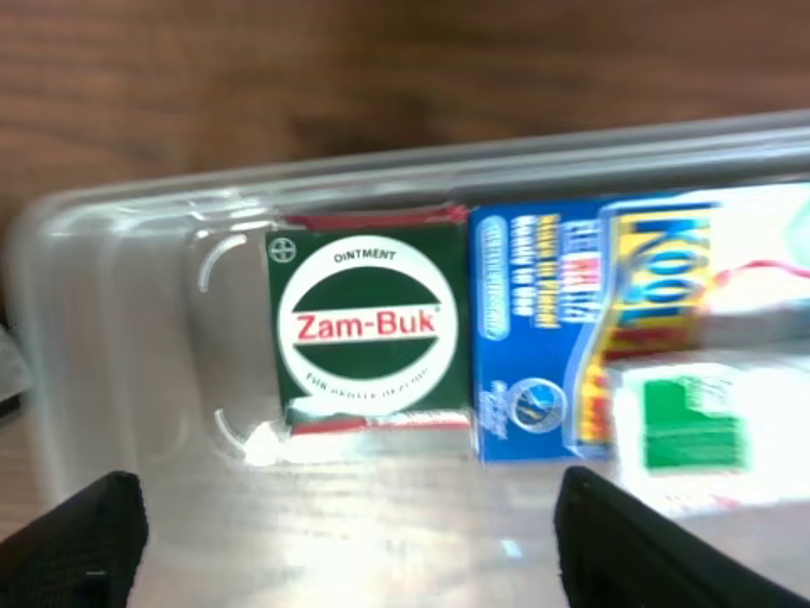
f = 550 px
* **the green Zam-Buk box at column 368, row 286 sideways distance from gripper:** 1.1 centimeters to the right
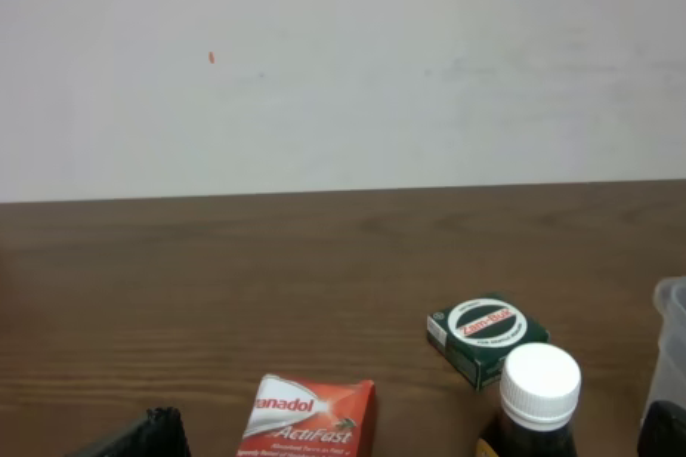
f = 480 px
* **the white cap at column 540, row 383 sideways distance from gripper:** 5.3 centimeters to the right
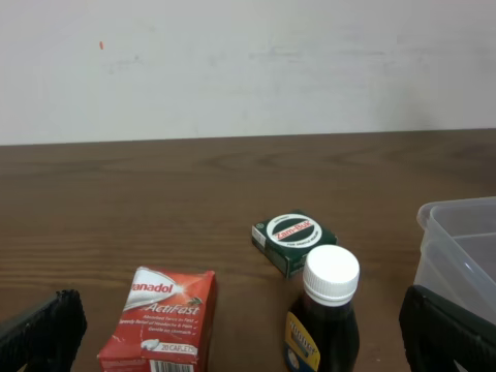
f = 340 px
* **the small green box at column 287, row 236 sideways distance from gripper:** 5.4 centimeters to the right
